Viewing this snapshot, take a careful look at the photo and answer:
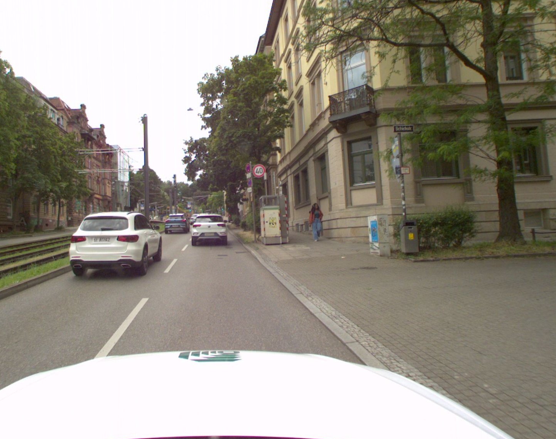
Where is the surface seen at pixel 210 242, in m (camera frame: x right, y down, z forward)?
(-3.22, 1.05, 17.27)

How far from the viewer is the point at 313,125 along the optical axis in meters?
19.1

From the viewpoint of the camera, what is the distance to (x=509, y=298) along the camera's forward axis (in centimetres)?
639

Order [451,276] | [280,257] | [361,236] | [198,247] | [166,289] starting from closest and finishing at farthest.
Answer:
[166,289]
[451,276]
[280,257]
[361,236]
[198,247]

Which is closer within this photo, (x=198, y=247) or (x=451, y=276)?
(x=451, y=276)

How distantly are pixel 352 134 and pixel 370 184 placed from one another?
2118 mm

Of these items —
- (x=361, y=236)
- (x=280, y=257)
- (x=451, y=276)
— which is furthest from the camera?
(x=361, y=236)

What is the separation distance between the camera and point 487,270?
8961mm

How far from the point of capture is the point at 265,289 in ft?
25.1

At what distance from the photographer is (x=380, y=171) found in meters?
15.4

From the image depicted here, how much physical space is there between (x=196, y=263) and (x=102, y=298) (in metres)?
4.96

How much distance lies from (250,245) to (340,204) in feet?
13.8

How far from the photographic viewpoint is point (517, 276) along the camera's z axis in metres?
8.12

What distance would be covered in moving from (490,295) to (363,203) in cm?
942

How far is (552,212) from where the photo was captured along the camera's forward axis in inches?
634

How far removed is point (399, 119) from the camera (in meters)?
12.8

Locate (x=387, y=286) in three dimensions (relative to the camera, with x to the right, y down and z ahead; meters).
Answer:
(1.95, 1.22, 7.57)

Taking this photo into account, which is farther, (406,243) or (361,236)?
(361,236)

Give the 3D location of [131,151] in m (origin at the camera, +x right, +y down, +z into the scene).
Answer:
(-11.27, -5.20, 27.12)

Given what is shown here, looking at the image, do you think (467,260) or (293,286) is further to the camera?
(467,260)

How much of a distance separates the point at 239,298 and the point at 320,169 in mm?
13126

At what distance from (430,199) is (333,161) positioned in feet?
12.9

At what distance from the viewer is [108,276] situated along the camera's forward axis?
8.94 meters
